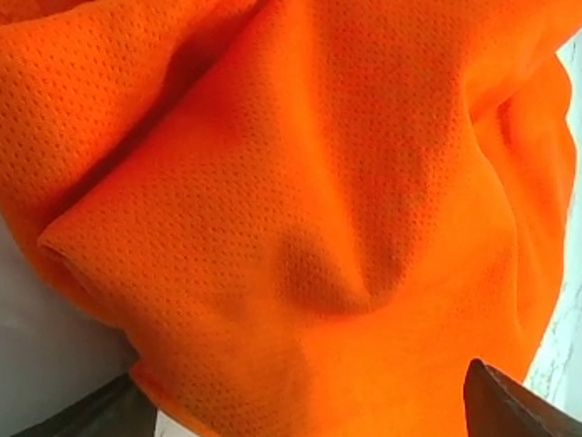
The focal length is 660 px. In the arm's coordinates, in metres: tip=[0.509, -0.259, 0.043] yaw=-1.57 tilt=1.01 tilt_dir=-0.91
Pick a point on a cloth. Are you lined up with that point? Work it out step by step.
Cloth: pixel (263, 128)
Where the gripper would land, going straight down: (305, 379)
Error right in the image ≈ -0.018 m
Error up in the image ≈ 0.057 m
Image right, in the arm's axes = (cos(yaw), sin(yaw)) = (cos(-1.57), sin(-1.57)) = (0.001, -1.000)
Image up, in the arm's axes = (-sin(yaw), cos(yaw)) = (1.000, 0.001)
Move = error right × image right + error up × image up = -0.018 × (0.001, -1.000) + 0.057 × (1.000, 0.001) = (0.057, 0.018) m
New position = tip + move = (0.509, -0.259) + (0.057, 0.018) = (0.566, -0.241) m
Length of the move = √(0.057² + 0.018²) = 0.060 m
Lined up (within 0.02 m)? 0.060 ≥ 0.02, so no
